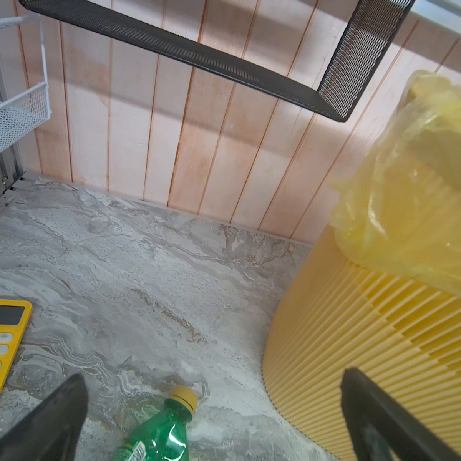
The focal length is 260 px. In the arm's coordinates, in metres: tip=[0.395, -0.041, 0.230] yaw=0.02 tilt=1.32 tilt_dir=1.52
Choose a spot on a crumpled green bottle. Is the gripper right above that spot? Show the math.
Crumpled green bottle: pixel (160, 435)
Spot straight below the gripper: below the image
Offset right in the image ≈ 0.003 m
Offset up in the image ≈ 0.030 m
Image right, in the arm's axes = (cos(yaw), sin(yaw)) = (cos(0.02), sin(0.02)) = (1.000, 0.020)
Image up, in the arm's axes = (-sin(yaw), cos(yaw)) = (-0.020, 1.000)
Move = offset right × image right + offset up × image up = 0.003 × (1.000, 0.020) + 0.030 × (-0.020, 1.000) = (0.002, 0.030) m
New position = tip + move = (0.395, -0.041) + (0.002, 0.030) = (0.397, -0.011) m
Distance to move = √(0.002² + 0.030²) = 0.030 m
Lined up (within 0.02 m)? 0.030 ≥ 0.02, so no
